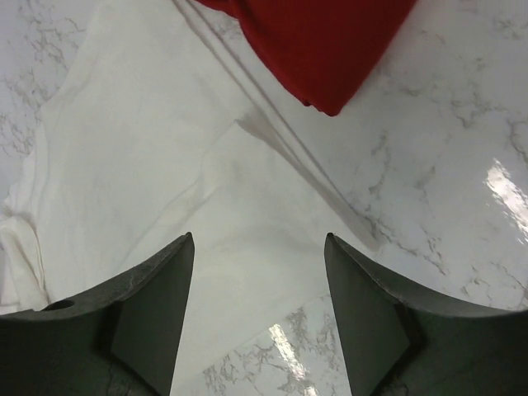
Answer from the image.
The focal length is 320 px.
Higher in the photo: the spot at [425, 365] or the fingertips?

The fingertips.

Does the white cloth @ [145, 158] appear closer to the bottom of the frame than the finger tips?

No.

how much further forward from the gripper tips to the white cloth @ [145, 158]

14.7 cm.

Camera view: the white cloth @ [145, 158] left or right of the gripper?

Left.

